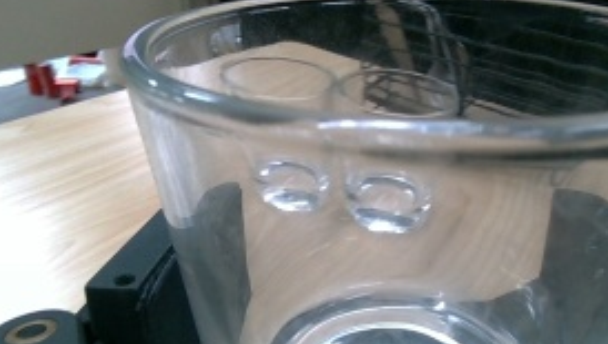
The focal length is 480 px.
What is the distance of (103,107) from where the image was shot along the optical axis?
1.492 ft

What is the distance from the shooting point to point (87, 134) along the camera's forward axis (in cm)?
40.7

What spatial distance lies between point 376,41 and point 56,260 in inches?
8.86

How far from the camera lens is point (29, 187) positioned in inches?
13.18

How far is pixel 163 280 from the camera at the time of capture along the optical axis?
7.4cm

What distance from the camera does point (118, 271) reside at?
0.239 feet

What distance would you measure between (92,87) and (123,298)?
2.409 m

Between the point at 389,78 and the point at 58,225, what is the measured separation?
245mm

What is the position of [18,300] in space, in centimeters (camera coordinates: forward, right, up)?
(24.6, -13.9, -6.4)

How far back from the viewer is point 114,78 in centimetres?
232.9

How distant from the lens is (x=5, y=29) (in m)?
1.455

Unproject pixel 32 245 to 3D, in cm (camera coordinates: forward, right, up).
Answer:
(28.3, -15.2, -4.2)

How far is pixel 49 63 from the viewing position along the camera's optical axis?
222.2 centimetres

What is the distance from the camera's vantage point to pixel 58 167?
1.178 feet

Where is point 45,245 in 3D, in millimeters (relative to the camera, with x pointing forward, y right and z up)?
(283, -145, -42)
